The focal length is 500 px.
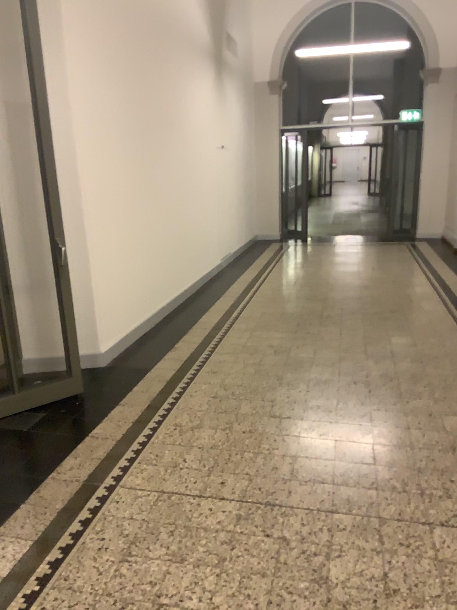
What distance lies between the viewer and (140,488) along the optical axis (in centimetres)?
240

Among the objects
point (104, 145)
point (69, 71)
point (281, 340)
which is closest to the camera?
point (69, 71)

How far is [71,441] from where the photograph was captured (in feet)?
9.34

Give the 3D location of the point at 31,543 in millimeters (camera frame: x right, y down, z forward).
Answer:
(-806, 1003, 2055)

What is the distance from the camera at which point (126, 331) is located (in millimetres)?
4402

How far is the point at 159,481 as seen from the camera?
2.45 metres

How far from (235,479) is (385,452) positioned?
808 mm

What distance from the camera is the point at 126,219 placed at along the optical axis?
14.1 feet

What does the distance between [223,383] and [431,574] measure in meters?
1.90

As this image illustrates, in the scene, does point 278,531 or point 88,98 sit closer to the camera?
point 278,531

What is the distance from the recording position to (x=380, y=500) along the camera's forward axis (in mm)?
2250

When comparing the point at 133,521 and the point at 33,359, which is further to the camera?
the point at 33,359

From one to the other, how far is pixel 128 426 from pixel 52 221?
1.34 m

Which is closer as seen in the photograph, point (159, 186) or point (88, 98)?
point (88, 98)

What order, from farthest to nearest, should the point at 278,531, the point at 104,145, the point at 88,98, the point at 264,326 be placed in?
1. the point at 264,326
2. the point at 104,145
3. the point at 88,98
4. the point at 278,531

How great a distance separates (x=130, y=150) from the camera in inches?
170

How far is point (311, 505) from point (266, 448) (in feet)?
1.70

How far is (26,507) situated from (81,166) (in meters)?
2.26

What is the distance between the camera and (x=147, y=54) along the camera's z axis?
4684mm

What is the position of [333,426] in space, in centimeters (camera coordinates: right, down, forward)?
(61, 74, 291)

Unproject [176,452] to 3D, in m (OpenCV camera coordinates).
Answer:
(-0.28, 0.83, 2.70)

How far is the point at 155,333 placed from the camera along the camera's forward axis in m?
4.65

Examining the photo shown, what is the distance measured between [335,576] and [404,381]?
187 cm
